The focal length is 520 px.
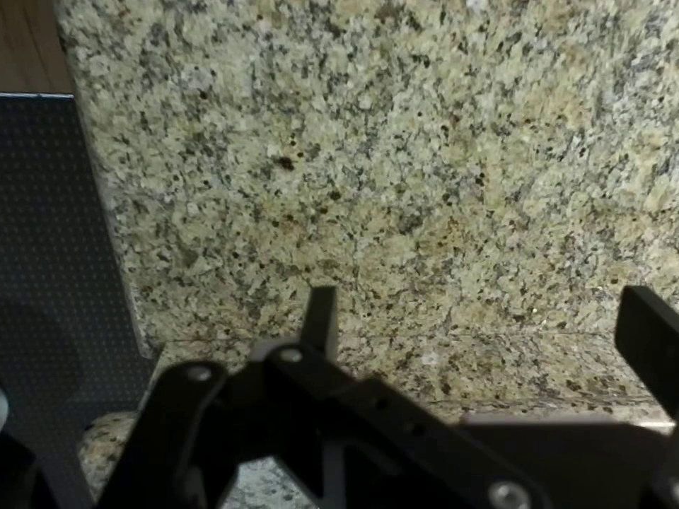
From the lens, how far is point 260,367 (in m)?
0.12

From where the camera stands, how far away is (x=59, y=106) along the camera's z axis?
123.3 cm

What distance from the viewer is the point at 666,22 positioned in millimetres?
320

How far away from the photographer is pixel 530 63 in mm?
335

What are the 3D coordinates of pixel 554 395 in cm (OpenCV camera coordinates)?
(16.3, 10.7, 38.1)

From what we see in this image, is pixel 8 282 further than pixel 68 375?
No

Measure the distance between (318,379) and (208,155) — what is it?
0.29 m

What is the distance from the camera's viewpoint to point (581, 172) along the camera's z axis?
37.4 centimetres

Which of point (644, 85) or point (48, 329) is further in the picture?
point (48, 329)

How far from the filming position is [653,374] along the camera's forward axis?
0.13 m

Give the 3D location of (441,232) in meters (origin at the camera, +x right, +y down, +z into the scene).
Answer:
(0.080, -0.017, 0.398)

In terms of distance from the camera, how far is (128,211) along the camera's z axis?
389 millimetres

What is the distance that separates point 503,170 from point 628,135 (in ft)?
0.30

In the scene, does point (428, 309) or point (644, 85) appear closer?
point (644, 85)

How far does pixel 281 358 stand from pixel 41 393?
181.6cm

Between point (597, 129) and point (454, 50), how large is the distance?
0.396 ft

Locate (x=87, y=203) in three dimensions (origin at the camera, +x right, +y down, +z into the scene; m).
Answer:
(-0.622, -0.127, 1.349)

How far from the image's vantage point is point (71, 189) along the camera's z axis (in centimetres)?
133.3

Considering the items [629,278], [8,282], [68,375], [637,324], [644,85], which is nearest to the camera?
[637,324]

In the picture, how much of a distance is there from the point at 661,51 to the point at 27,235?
4.804 ft

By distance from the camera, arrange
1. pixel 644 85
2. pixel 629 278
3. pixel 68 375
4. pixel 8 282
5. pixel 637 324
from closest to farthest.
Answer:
pixel 637 324, pixel 644 85, pixel 629 278, pixel 8 282, pixel 68 375

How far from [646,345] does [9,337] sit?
5.729 feet

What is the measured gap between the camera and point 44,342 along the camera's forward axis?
1.56 metres
